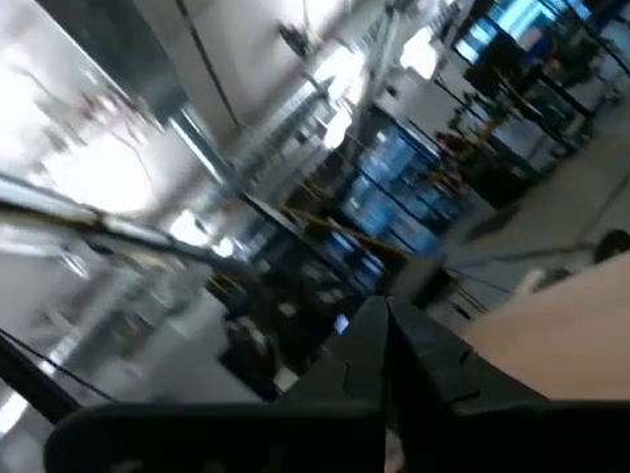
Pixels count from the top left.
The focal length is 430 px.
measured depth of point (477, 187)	4.4 m
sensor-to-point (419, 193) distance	4.5 m
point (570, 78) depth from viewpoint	4.0 m
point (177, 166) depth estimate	3.8 m
